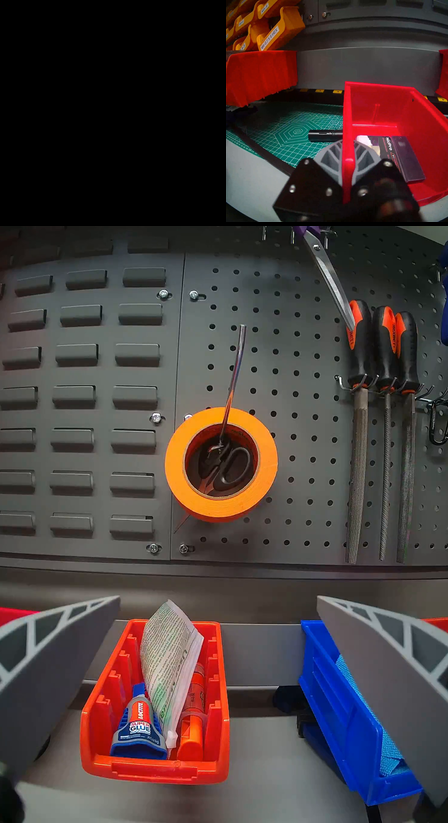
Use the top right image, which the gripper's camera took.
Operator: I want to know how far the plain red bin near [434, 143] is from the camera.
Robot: Approximately 10.1 cm.
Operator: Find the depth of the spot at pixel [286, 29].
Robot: Approximately 16.6 cm.
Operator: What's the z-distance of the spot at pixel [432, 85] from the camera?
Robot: Approximately 16.3 cm.
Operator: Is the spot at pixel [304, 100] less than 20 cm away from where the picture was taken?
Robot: No.
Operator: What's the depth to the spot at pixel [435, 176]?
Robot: Approximately 8.9 cm.
